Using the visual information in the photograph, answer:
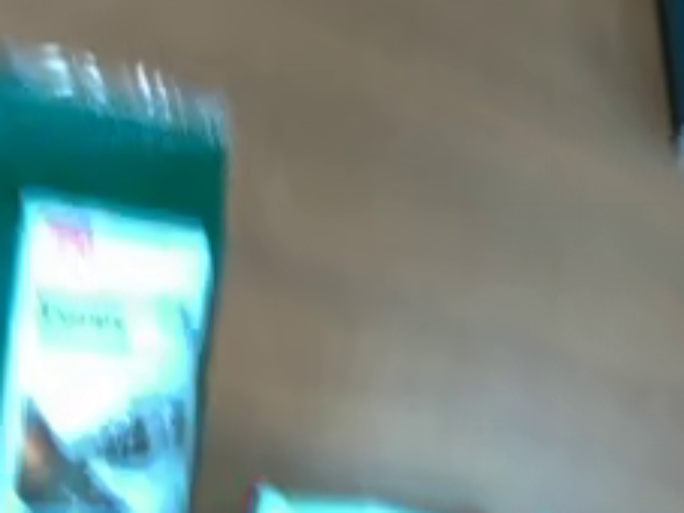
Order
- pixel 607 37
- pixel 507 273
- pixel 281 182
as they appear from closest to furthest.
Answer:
pixel 281 182 → pixel 507 273 → pixel 607 37

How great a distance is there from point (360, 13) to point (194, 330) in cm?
13.0

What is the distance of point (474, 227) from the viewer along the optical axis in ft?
1.198

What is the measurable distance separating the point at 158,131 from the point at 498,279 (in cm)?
14.3

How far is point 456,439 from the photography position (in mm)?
353

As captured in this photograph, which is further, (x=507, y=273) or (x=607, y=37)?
(x=607, y=37)

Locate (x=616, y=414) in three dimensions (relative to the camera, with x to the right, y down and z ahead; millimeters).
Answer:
(111, 65, 398)

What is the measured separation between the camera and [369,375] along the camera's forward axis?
334mm

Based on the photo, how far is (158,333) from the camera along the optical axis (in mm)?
281

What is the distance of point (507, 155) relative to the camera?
1.238 ft

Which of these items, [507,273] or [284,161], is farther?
[507,273]

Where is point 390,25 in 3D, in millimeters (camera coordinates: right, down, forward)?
(17, -82, 351)

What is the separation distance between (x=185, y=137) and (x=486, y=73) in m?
0.130

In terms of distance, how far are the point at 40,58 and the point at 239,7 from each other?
0.228 feet

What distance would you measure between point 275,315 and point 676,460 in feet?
0.665

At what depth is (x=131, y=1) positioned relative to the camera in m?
0.299

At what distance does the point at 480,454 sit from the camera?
1.175 feet

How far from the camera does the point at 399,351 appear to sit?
34.2 centimetres

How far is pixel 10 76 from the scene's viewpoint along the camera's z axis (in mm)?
274

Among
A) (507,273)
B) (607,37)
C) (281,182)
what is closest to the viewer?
(281,182)

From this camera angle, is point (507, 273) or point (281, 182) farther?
point (507, 273)

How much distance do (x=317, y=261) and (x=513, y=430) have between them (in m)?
0.104

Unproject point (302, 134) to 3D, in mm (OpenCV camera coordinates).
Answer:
(-13, -40, 328)
